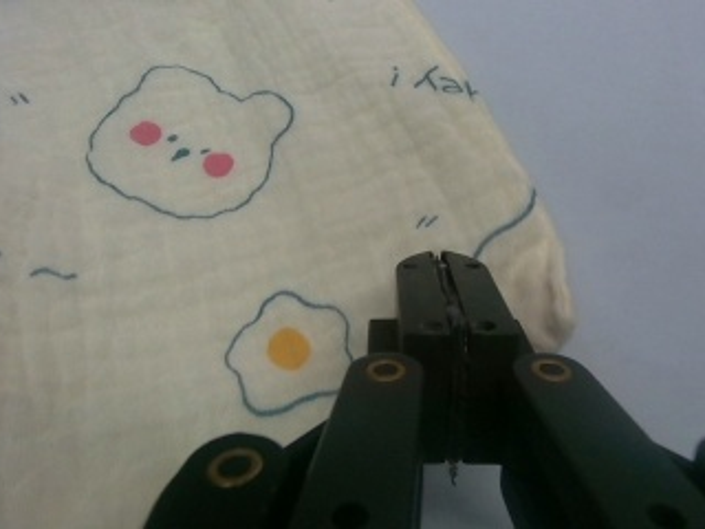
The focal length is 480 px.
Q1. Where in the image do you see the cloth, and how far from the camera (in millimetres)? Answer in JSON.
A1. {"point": [153, 274], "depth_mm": 102}

